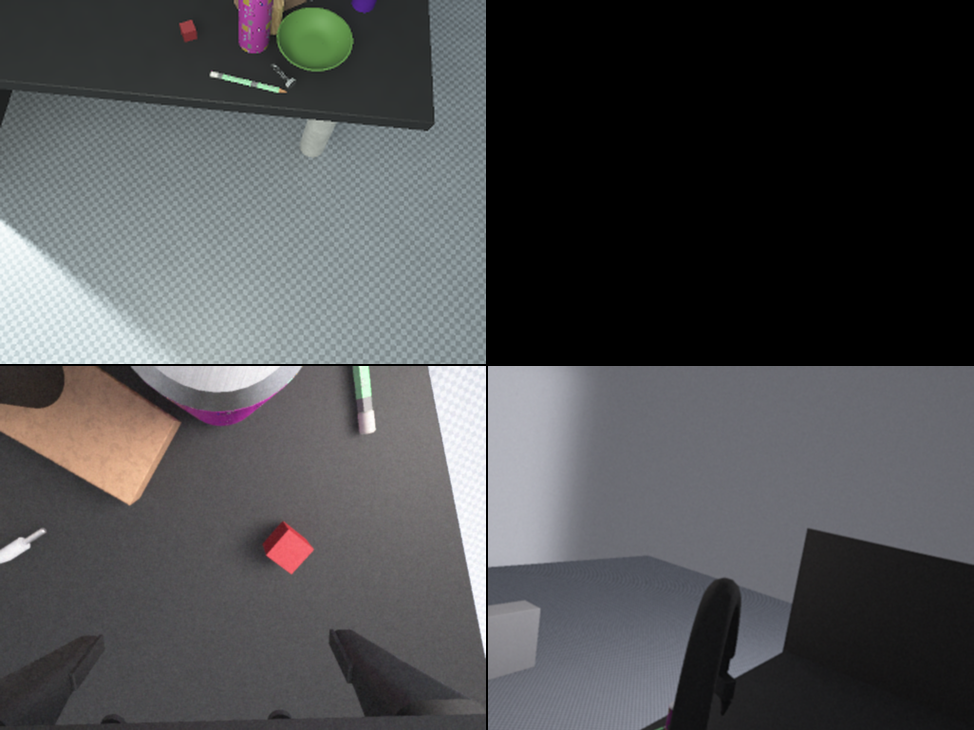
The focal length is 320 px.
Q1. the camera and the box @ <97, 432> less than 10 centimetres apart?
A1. no

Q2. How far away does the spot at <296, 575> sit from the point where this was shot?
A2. 24.2 centimetres

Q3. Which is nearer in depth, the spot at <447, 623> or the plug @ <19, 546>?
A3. the plug @ <19, 546>

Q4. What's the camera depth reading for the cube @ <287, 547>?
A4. 20.9 centimetres

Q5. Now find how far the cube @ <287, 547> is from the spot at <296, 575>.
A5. 4.1 centimetres

